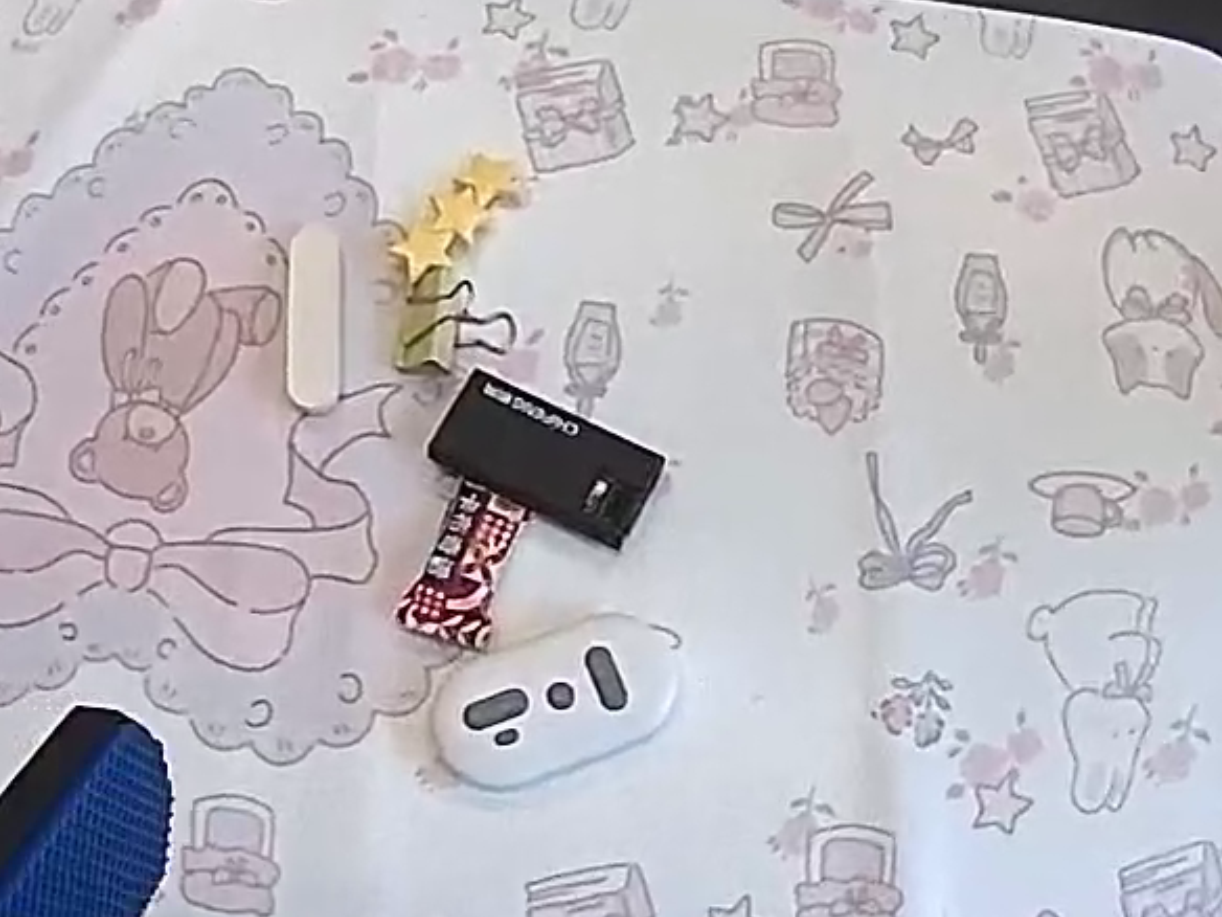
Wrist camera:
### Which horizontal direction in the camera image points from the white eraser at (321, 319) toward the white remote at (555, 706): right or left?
right

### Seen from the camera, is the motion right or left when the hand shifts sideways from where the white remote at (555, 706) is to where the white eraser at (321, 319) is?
left

